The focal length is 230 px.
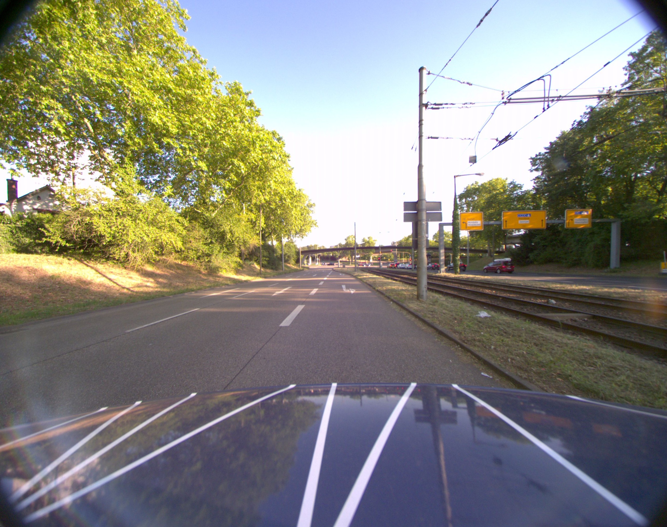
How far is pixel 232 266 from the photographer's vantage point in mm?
27762

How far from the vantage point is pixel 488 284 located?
15.9 meters

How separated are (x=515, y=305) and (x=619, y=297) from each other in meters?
4.73

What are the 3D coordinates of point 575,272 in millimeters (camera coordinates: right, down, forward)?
(29365, 767, 28545)

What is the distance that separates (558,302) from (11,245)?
1159 inches

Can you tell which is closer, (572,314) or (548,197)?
(572,314)

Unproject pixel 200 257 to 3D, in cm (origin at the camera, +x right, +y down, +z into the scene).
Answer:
(-1386, -85, 2412)

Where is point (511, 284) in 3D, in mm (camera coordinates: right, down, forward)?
(10965, 1159, 14568)

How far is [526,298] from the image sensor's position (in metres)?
10.3

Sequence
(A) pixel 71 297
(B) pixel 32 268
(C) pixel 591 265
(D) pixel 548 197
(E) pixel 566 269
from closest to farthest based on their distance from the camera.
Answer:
(A) pixel 71 297, (B) pixel 32 268, (C) pixel 591 265, (E) pixel 566 269, (D) pixel 548 197

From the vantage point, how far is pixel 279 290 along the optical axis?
15396 mm

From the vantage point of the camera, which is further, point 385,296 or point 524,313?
point 385,296

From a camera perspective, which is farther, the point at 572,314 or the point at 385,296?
the point at 385,296

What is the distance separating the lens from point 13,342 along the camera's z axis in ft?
18.9

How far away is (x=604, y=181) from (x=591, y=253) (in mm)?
8342

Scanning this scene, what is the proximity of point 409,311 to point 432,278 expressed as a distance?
17.8 meters

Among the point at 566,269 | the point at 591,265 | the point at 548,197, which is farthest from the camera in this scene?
the point at 548,197

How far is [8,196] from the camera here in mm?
20306

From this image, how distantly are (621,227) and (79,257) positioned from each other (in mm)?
51577

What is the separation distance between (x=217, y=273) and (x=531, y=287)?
25.8 meters

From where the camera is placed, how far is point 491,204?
44471 millimetres

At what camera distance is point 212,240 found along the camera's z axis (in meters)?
24.7

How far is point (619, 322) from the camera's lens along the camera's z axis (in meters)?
6.23
